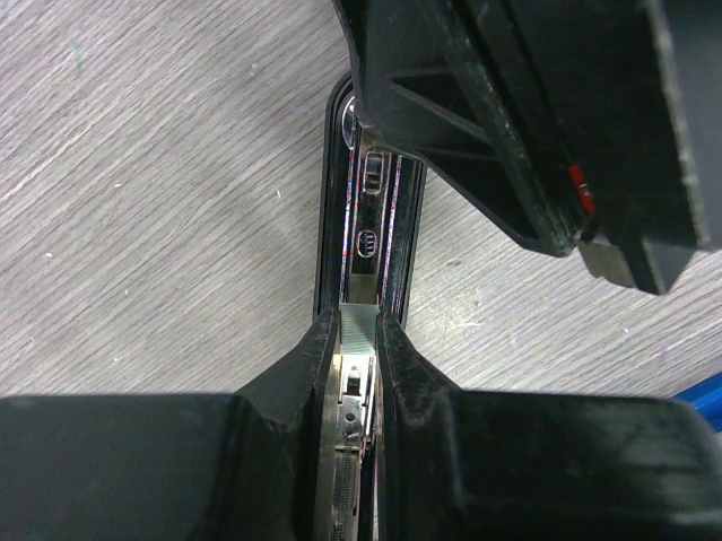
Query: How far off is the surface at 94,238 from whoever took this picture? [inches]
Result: 7.3
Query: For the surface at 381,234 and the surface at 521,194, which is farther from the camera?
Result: surface at 381,234
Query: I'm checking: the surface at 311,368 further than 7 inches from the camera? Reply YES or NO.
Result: NO
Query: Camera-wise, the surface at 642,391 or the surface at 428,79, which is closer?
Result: surface at 428,79
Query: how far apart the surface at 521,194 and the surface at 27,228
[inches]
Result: 8.0
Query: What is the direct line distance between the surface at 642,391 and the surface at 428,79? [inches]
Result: 7.5
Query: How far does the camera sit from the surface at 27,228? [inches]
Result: 7.3
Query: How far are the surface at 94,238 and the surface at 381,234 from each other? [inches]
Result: 4.9
